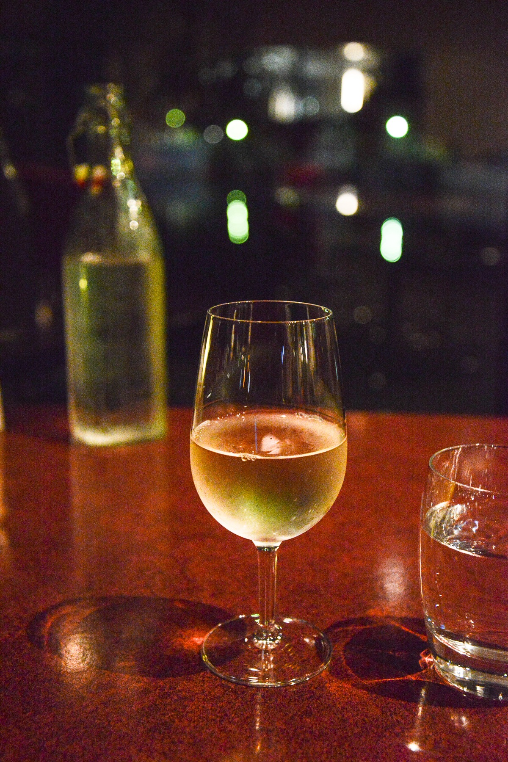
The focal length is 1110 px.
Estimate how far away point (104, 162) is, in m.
0.85
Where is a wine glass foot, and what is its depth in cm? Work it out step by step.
Pixel: (266, 657)
Edges: (201, 651), (330, 654)
Span in the image = sqrt((330 - 201)**2 + (654 - 651)**2) = 129 px
Physical span ~ 6.4 cm
Depth = focal length * physical span / span in the image = 1110 * 6.4 / 129 = 55.1 cm
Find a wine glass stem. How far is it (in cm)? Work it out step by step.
Pixel: (267, 595)
Edges: (266, 644), (268, 545)
Span in the image = sqrt((268 - 266)**2 + (644 - 545)**2) = 99 px
Physical span ~ 5.0 cm
Depth = focal length * physical span / span in the image = 1110 * 5.0 / 99 = 56.1 cm
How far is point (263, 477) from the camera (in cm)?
53.0
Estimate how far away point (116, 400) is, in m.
0.86
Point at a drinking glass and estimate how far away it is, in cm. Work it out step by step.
Pixel: (266, 465)
Edges: (266, 685), (269, 304)
Span in the image = sqrt((269 - 266)**2 + (685 - 304)**2) = 381 px
Physical span ~ 18.6 cm
Depth = focal length * physical span / span in the image = 1110 * 18.6 / 381 = 54.2 cm
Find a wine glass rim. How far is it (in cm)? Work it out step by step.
Pixel: (285, 302)
Edges: (206, 311), (331, 311)
Span in the image = 331 - 206 = 125 px
Physical span ~ 6.2 cm
Depth = focal length * physical span / span in the image = 1110 * 6.2 / 125 = 55.1 cm
